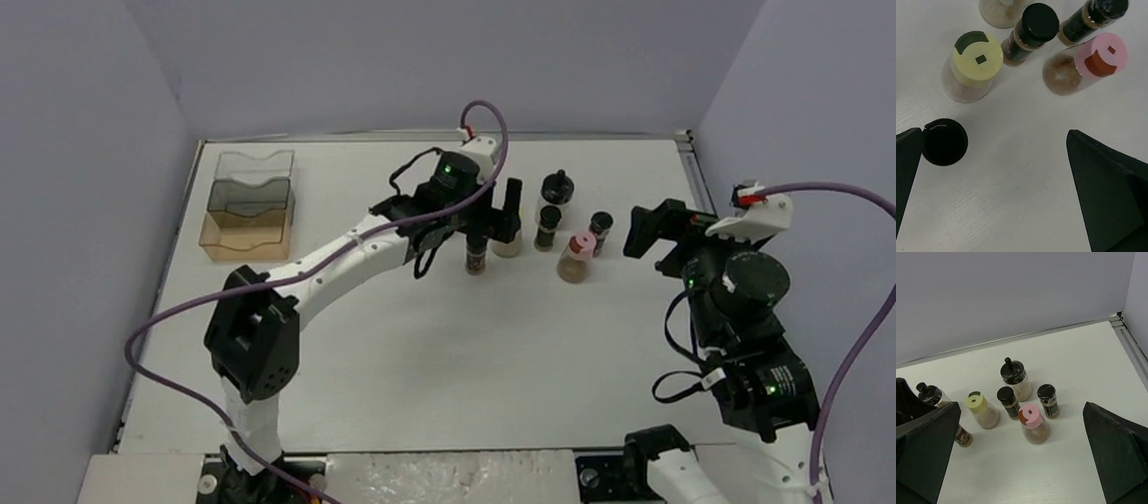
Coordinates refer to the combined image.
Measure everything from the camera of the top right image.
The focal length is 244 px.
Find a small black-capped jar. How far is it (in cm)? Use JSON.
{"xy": [945, 142], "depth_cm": 20.5}
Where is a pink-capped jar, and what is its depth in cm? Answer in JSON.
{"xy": [1096, 59], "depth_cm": 25.3}
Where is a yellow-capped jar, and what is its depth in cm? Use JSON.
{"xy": [974, 62], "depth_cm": 21.7}
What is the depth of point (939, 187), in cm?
29.7
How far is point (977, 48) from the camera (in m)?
0.22
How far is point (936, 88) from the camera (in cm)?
30.9
